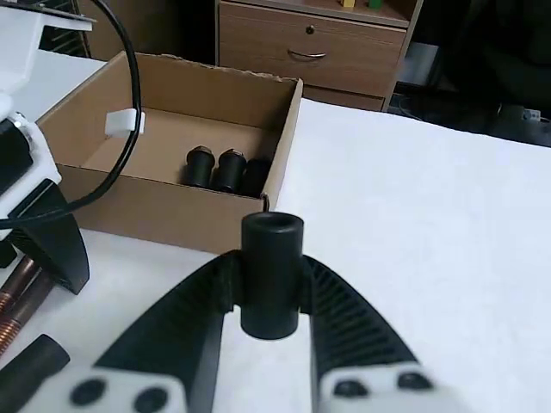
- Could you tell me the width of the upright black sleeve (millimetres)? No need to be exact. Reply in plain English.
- The breadth of the upright black sleeve is about 19mm.
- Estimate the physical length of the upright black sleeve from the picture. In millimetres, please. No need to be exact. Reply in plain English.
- In real life, the upright black sleeve is about 42mm long.
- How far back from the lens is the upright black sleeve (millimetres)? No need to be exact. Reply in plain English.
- The distance between the lens and the upright black sleeve is 119mm.
